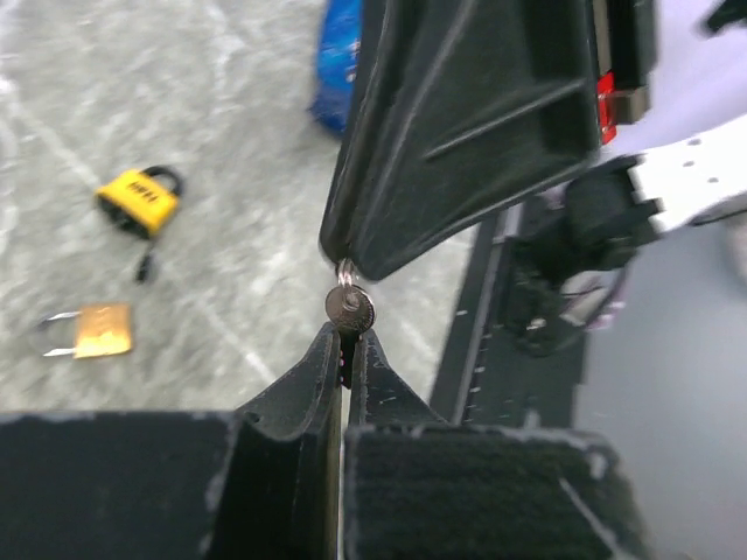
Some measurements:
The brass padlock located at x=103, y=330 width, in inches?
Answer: 1.3 in or so.
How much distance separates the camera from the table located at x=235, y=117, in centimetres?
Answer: Close to 44.2 cm.
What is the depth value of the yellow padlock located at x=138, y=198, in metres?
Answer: It's roughly 0.342 m from the lens.
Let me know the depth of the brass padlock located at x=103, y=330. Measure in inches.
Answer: Approximately 12.3 in.
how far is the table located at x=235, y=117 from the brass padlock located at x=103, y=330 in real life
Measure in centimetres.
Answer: About 24.0 cm, straight-line.
